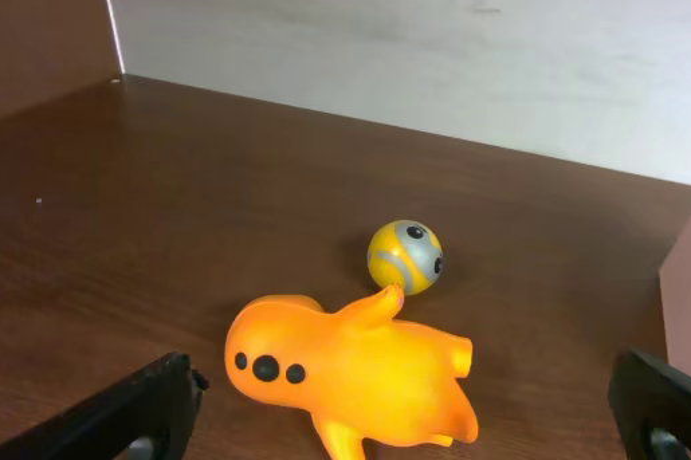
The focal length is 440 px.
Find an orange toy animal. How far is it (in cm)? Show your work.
Pixel: (350, 365)
Endpoints: (235, 385), (469, 363)
Apparent span = sqrt((469 - 235)^2 + (385 - 363)^2) = 235 px
Actual span ≈ 12.3 cm
Distance from the camera = focal length * actual span / apparent span = 440 * 12.3 / 235 = 23.0 cm
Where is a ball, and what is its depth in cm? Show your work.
Pixel: (404, 251)
Endpoints: (368, 257), (442, 257)
Apparent span = 442 - 368 = 74 px
Actual span ≈ 5.4 cm
Distance from the camera = focal length * actual span / apparent span = 440 * 5.4 / 74 = 32.1 cm
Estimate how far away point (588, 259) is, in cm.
41.4
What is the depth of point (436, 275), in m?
0.323
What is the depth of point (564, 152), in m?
0.596
